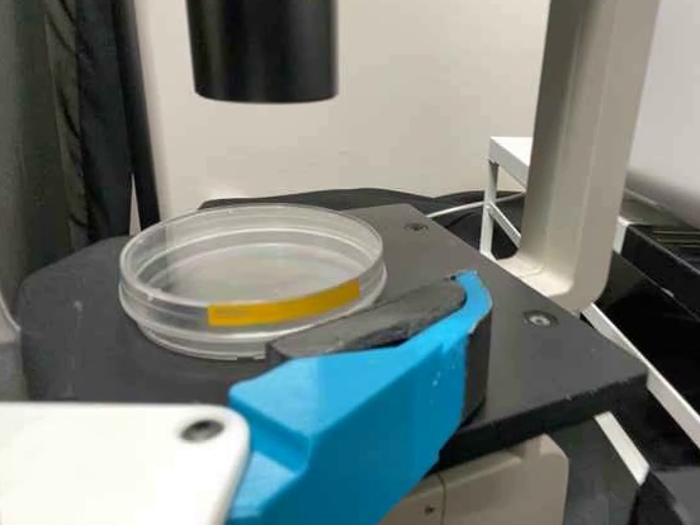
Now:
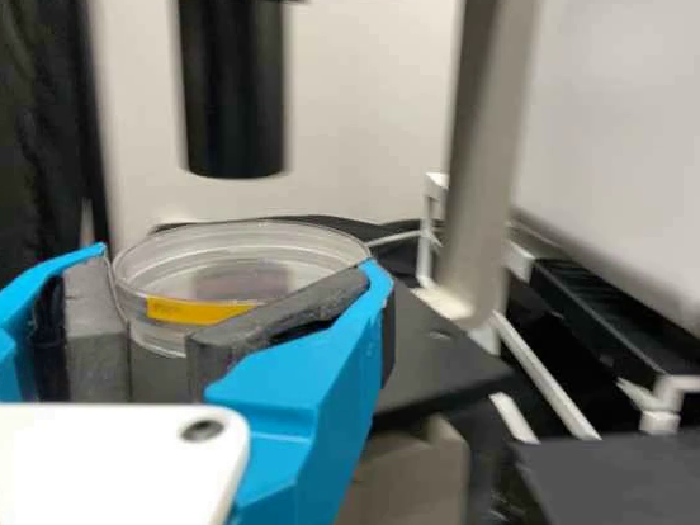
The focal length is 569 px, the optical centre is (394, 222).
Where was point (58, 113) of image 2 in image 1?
[101, 85]
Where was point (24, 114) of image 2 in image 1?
[67, 88]
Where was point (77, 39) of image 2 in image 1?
[117, 7]
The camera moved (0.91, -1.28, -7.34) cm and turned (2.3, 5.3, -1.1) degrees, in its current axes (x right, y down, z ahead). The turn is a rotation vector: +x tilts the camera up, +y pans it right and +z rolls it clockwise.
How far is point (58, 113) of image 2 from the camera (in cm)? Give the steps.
In image 1: (101, 85)
Lens distortion: small
With the camera's turn undone = (101, 85) rotated by (-2.3, -5.3, 1.1) degrees = (37, 96)
Disparity in x = 37 − 58 = -21 px
Pixels from centre = 37 − 394 = -357 px
Depth = (focal length × move right − pixels from centre × move ahead) / disparity = (569 × 0.91 − (-357) × (-7.34)) / (-21) = (517.79 − 2620.38) / (-21) = -2102.59 / (-21) = 100.1 cm
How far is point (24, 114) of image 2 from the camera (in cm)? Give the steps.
In image 1: (67, 88)
Lens distortion: small
With the camera's turn undone = (67, 88) rotated by (-2.3, -5.3, 1.1) degrees = (-1, 98)
Disparity in x = -1 − 24 = -25 px
Pixels from centre = -1 − 394 = -395 px
Depth = (focal length × move right − pixels from centre × move ahead) / disparity = (569 × 0.91 − (-395) × (-7.34)) / (-25) = (517.79 − 2899.3) / (-25) = -2381.51 / (-25) = 95.3 cm
